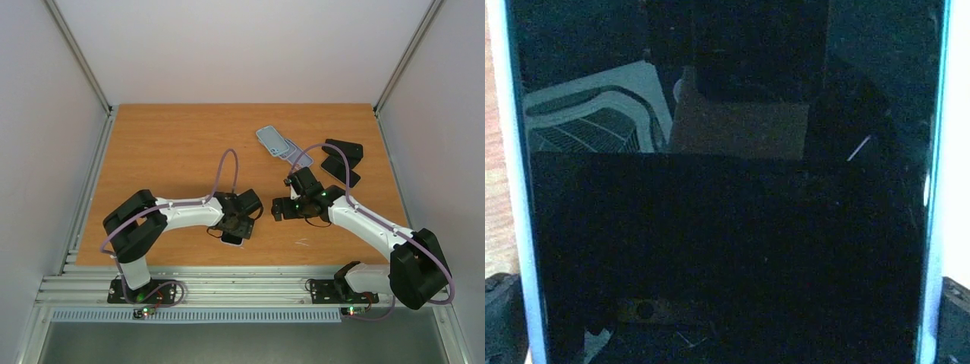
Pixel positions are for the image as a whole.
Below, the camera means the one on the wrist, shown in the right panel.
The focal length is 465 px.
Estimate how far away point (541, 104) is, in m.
0.079
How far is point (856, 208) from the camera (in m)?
0.082
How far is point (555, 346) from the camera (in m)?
0.088
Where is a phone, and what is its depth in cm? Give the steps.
Pixel: (728, 153)
Edge pixels: (504, 140), (938, 140)
Size in pixels = 938 − 504 = 434 px
Actual size ≈ 7.5 cm
Distance = focal length × actual size / size in pixels = 465 × 7.5 / 434 = 8.0 cm
